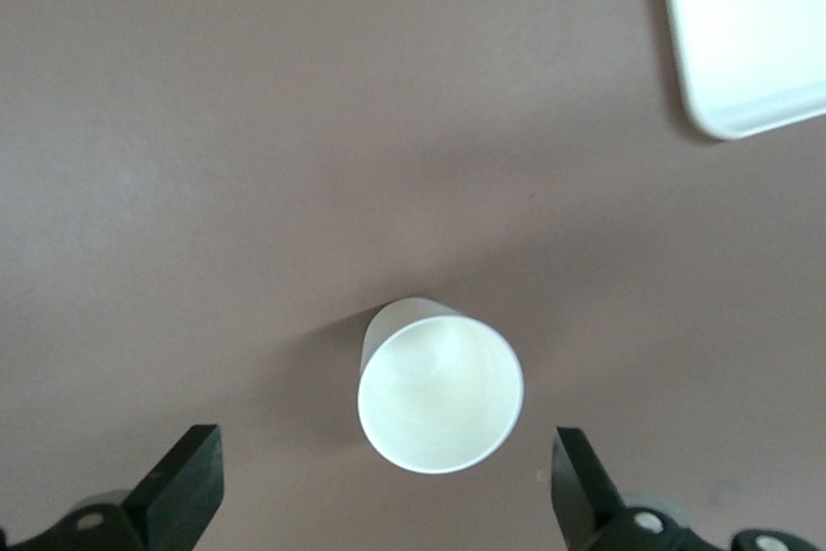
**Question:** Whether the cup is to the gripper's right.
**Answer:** yes

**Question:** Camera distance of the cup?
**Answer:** Approximately 13.2 inches.

